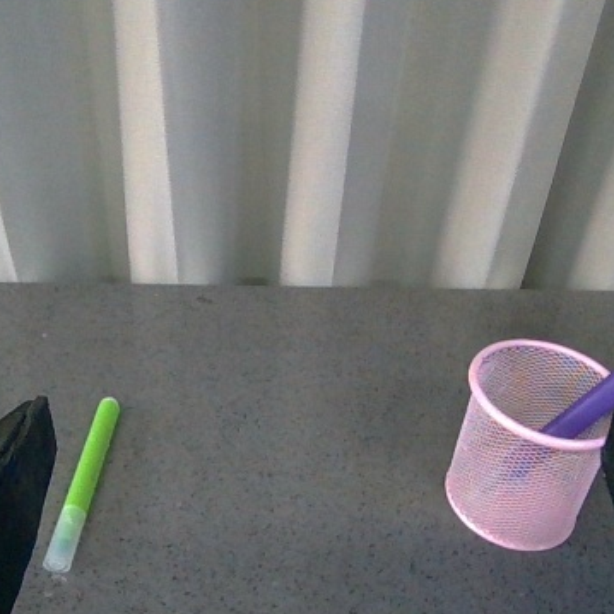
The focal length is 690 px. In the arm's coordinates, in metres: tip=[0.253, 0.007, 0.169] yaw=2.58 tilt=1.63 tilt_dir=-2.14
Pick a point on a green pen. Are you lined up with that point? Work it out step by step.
Green pen: pixel (77, 505)
Where the gripper would land if lowered vertically: below the picture
Offset right in the picture ≈ -0.110 m
Offset up in the picture ≈ 0.228 m
Picture right, in the arm's axes = (cos(yaw), sin(yaw)) = (cos(2.58), sin(2.58)) = (-0.846, 0.533)
Picture up, in the arm's axes = (-sin(yaw), cos(yaw)) = (-0.533, -0.846)
Move = offset right × picture right + offset up × picture up = -0.110 × (-0.846, 0.533) + 0.228 × (-0.533, -0.846) = (-0.028, -0.252) m
Goal = tip + move = (0.253, 0.007) + (-0.028, -0.252) = (0.225, -0.245) m
Distance to move = √((-0.028)² + (-0.252)²) = 0.254 m
Lined up (within 0.02 m)? 0.254 ≥ 0.02, so no
